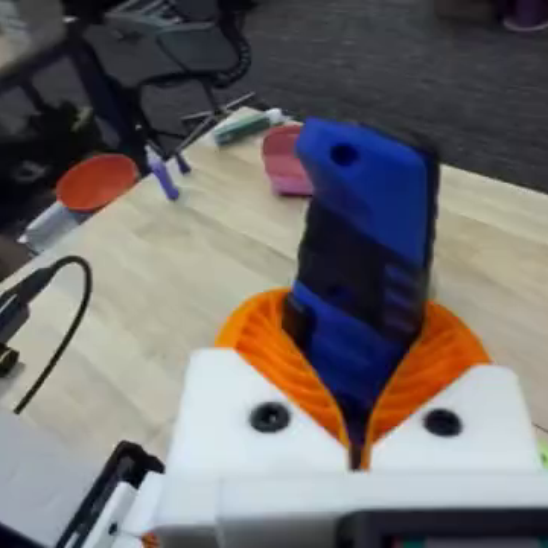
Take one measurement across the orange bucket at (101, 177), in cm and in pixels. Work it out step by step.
Physical span ~ 14.5 cm
Edge pixels: (64, 203), (130, 159)
Apparent span = sqrt((130 - 64)**2 + (203 - 159)**2) = 79 px
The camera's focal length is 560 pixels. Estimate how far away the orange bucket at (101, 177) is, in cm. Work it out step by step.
Depth = focal length * physical span / apparent span = 560 * 14.5 / 79 = 102.8 cm
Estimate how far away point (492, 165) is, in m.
2.341
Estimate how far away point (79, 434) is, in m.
0.643
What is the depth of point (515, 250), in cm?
71.2
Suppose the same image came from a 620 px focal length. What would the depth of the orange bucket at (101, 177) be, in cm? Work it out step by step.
Depth = focal length * physical span / apparent span = 620 * 14.5 / 79 = 113.8 cm
